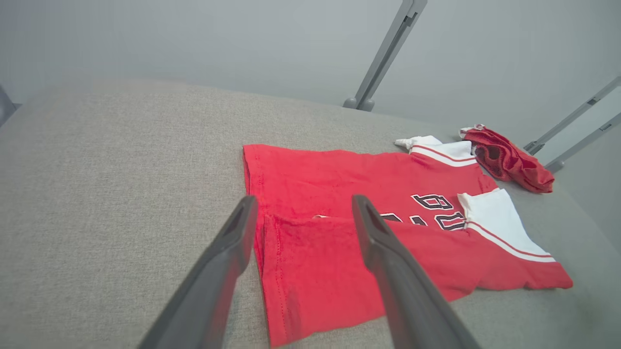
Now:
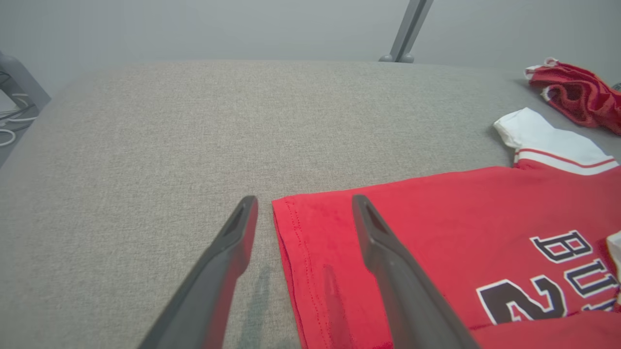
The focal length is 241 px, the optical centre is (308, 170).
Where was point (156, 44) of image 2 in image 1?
[134, 56]
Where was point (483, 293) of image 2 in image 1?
hidden
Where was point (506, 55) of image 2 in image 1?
[448, 110]
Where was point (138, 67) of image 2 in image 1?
[124, 84]
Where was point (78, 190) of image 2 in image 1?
[62, 205]
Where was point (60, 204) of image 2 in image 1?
[43, 218]
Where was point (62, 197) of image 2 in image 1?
[45, 211]
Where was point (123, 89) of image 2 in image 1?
[109, 105]
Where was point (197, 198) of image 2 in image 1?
[185, 222]
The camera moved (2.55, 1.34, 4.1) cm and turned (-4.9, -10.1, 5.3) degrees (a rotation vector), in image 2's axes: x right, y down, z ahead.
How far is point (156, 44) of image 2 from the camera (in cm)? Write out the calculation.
Same point in image 1: (134, 56)
Lens distortion: small
Corrected for the turn = (134, 56) rotated by (4.9, 10.1, -5.3) degrees = (177, 57)
Shift in x = 177 - 156 = 21 px
Pixels from centre = 177 - 308 = -131 px
Depth = (focal length · move right - pixels from centre · move ahead) / shift = (241 · 2.55 - (-131) · 4.1) / 21 = (614.55 - (-537.1)) / 21 = 1151.65 / 21 = 54.8 cm
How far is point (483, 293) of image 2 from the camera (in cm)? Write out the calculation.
Same point in image 1: hidden, so can't triangulate
Depth by eye ≈ 17.8 cm
